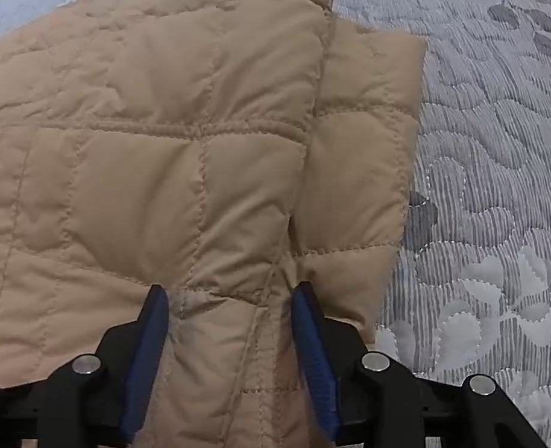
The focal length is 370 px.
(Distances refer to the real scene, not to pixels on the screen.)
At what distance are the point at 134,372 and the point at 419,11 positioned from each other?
22.8cm

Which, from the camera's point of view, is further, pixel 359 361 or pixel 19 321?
pixel 19 321

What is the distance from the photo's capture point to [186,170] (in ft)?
0.397

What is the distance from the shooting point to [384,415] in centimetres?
6.4

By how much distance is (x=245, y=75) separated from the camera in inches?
4.95

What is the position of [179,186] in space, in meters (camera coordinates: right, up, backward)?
(-0.032, 0.013, -0.120)

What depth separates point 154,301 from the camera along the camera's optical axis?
0.335 feet

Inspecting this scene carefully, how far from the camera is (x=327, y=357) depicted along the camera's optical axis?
0.276 ft

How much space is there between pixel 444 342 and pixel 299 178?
8.2cm

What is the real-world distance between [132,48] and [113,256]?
9.5cm

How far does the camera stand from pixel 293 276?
0.385 ft

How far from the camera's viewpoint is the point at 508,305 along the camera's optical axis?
0.402ft

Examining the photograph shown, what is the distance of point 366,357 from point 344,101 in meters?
0.091

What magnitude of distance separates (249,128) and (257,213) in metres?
0.030

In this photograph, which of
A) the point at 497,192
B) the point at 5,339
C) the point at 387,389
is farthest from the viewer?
the point at 497,192

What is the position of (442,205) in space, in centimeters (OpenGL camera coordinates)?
(6.9, 0.7, -14.1)

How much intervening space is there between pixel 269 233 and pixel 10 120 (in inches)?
5.62

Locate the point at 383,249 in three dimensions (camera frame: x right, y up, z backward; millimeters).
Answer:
(34, -8, -113)

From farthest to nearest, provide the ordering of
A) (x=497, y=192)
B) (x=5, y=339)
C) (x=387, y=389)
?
1. (x=497, y=192)
2. (x=5, y=339)
3. (x=387, y=389)

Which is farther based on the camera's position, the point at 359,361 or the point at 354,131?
the point at 354,131

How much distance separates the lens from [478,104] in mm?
154

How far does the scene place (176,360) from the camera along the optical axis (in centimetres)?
10.4
